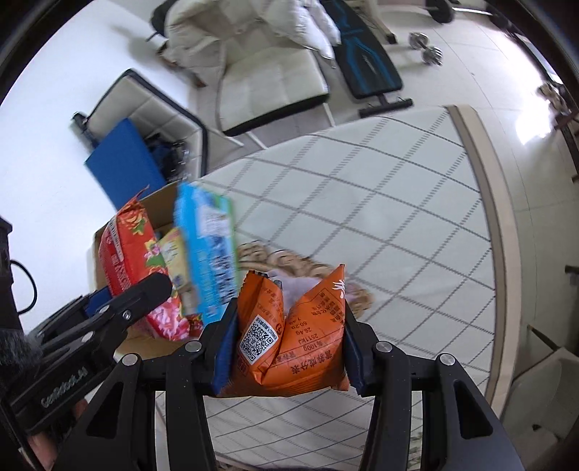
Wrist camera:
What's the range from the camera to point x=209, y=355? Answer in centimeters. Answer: around 7.2 centimeters
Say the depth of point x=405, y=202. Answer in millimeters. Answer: around 258 millimeters
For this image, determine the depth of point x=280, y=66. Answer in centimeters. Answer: around 65.8 centimeters
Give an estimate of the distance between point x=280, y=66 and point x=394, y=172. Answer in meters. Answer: around 0.742 meters
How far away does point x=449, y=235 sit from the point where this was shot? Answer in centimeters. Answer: around 23.5 centimeters
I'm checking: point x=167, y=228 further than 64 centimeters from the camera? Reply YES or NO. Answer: NO
